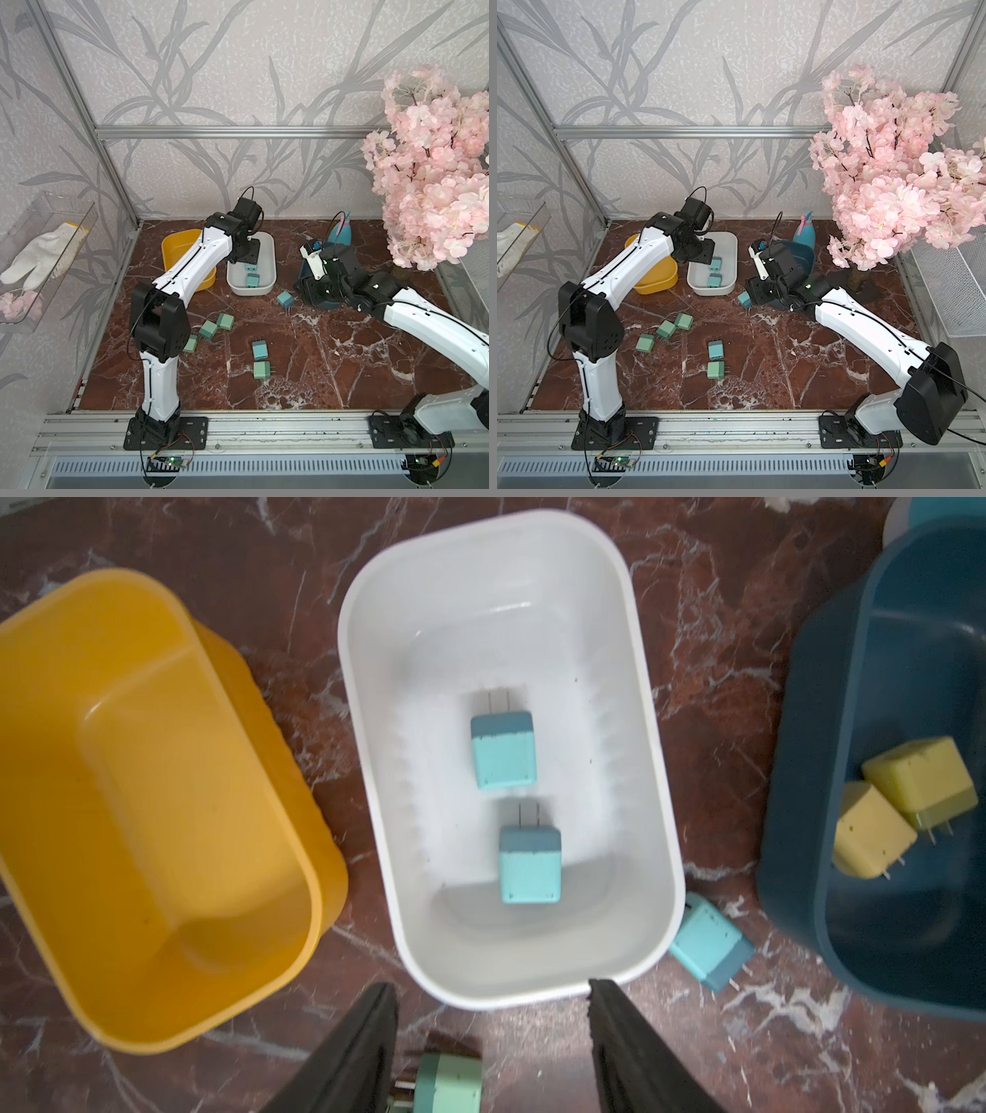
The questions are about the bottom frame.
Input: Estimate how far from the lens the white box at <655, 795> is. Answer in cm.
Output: 19.0 centimetres
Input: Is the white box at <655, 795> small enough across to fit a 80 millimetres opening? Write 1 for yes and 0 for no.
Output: 0
